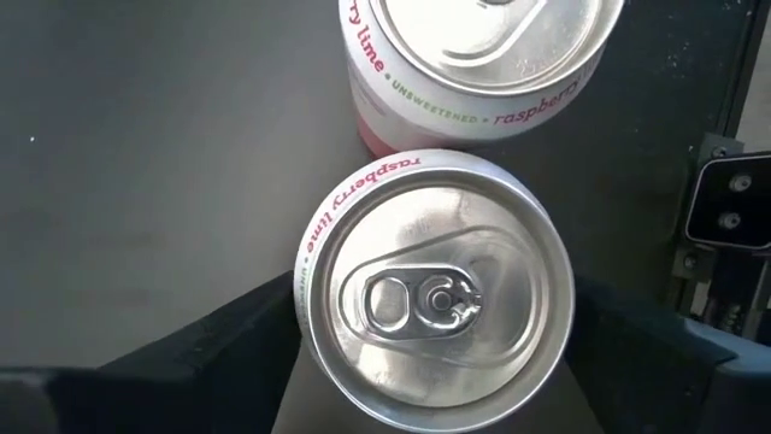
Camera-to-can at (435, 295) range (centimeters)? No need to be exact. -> Approximately 9cm
